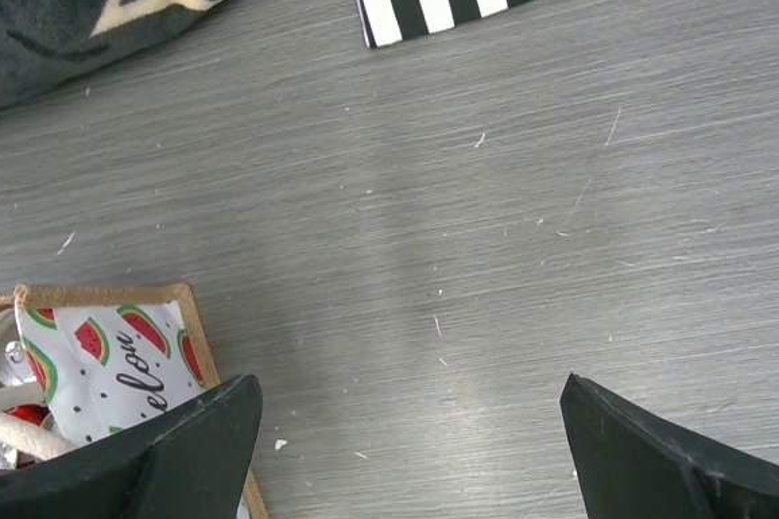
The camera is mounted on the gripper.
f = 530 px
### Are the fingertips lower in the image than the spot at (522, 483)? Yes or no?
No.

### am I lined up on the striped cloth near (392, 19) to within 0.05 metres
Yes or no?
yes

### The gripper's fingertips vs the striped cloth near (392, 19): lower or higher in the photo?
In the photo, the gripper's fingertips appear lower than the striped cloth near (392, 19).

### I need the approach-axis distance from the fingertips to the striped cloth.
About 0.322 metres along the axis.

